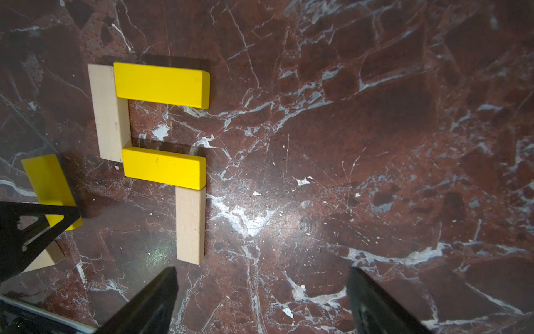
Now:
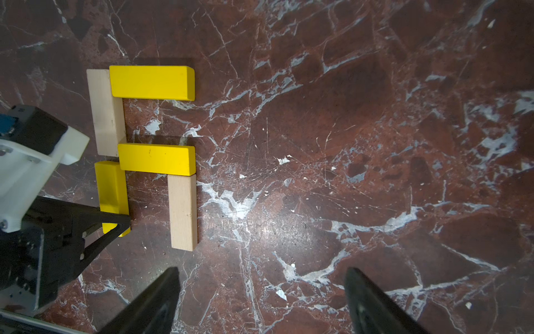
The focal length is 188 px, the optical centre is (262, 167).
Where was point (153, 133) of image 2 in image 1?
[160, 138]
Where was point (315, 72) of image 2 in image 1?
[349, 89]
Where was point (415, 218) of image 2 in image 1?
[440, 254]
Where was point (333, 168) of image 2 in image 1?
[357, 195]
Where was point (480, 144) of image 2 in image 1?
[528, 185]
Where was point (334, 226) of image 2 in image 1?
[351, 254]
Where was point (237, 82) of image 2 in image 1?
[258, 92]
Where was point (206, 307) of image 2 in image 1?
[210, 315]
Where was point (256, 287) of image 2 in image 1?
[262, 303]
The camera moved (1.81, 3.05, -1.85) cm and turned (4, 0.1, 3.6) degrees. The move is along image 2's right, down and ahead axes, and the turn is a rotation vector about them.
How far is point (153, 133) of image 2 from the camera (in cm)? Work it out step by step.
Same point in image 1: (160, 138)
Lens distortion: small
With the camera's turn undone = (160, 138) rotated by (-4, -0.1, -3.6) degrees = (159, 158)
Disparity in y = 158 - 133 = 25 px
Pixels from centre = 158 - 167 = -9 px
Depth = (focal length * move down - pixels from centre * move ahead) / disparity = (188 * 3.05 - (-9) * (-1.85)) / 25 = (573.4 - 16.65) / 25 = 556.75 / 25 = 22.3 cm
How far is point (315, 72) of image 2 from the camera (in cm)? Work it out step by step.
Same point in image 1: (349, 89)
Lens distortion: small, but non-square pixels can throw off triangulation
Depth ≈ 18.0 cm
